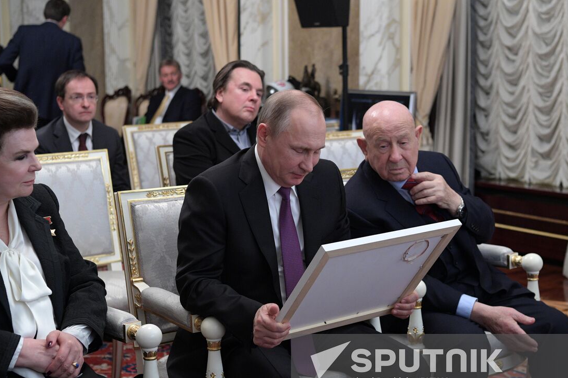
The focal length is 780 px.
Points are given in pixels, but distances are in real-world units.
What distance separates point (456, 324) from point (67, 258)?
4.05 feet

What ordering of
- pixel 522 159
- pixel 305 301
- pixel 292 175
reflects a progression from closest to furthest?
pixel 305 301 → pixel 292 175 → pixel 522 159

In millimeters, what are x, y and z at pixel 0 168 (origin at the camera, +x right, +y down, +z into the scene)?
(-699, -51, 1895)

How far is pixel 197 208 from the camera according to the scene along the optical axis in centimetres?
219

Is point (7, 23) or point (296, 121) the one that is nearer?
point (296, 121)

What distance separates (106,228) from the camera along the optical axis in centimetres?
331

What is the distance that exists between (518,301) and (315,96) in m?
4.29

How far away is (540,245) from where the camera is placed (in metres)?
5.45

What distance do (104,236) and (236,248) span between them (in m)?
1.29

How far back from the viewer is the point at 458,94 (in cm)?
593

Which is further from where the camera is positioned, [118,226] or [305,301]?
[118,226]

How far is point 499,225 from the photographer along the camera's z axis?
5.78 meters

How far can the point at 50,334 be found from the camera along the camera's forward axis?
1908 millimetres

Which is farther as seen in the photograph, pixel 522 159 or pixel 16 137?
pixel 522 159

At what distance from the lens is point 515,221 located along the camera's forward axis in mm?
5638

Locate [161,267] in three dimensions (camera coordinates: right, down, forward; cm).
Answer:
(-41, 26, 256)

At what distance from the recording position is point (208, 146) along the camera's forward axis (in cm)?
377

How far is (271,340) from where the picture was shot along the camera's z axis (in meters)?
1.99

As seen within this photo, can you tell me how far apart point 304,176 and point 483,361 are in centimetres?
84

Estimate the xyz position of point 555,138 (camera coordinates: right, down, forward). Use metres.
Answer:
(1.92, -0.36, 5.54)

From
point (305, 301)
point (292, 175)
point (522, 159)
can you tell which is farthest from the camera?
point (522, 159)

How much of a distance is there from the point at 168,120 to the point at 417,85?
2.51 meters

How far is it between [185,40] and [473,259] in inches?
268
